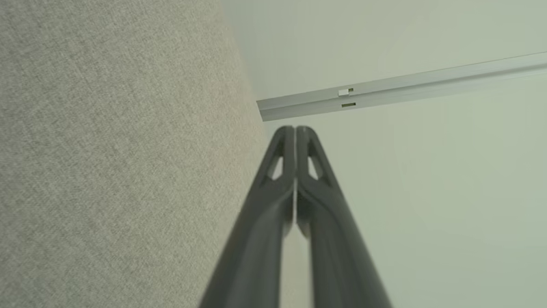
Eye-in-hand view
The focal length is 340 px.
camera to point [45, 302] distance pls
161 millimeters.
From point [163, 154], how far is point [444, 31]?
652 millimeters.
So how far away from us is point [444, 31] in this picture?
657 millimeters.
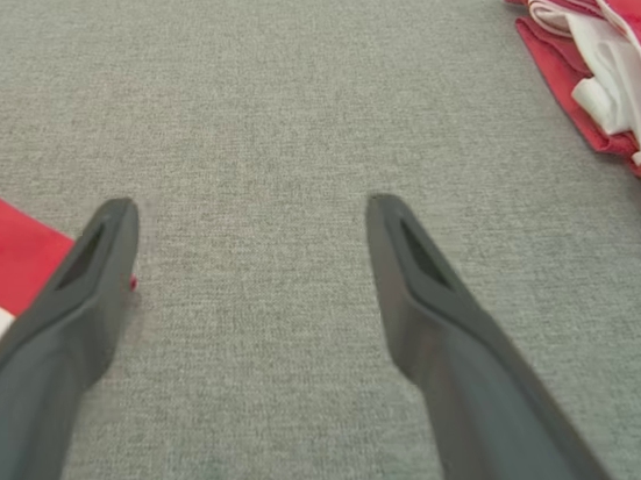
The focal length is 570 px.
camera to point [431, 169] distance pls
232 millimeters.
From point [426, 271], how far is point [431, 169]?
144 millimeters.
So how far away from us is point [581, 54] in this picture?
273 millimeters.
